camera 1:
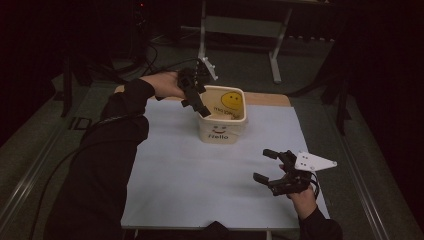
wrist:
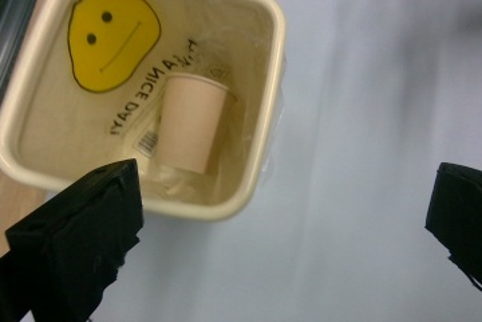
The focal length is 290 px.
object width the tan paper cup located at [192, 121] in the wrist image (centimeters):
5.2
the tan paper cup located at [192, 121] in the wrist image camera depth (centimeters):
25.6
